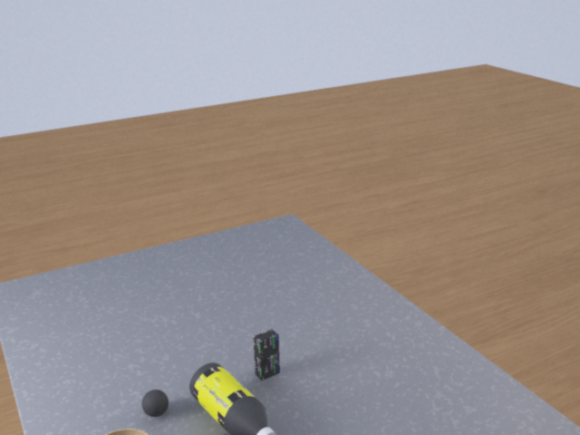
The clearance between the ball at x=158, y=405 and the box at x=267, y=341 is 16.1 centimetres.
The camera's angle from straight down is 66 deg.
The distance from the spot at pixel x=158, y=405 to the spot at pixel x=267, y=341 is 20.6 centimetres.
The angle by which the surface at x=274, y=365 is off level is 90 deg.
